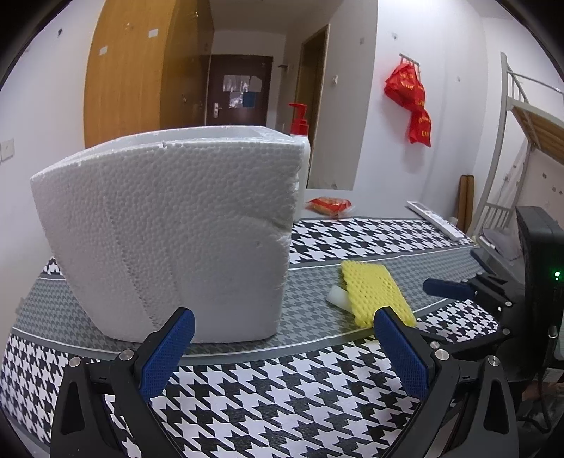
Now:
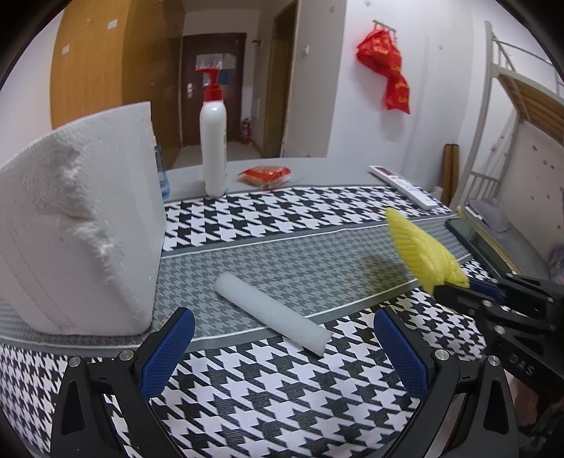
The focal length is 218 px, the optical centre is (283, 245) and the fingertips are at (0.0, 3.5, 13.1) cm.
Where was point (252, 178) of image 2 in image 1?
[320, 207]
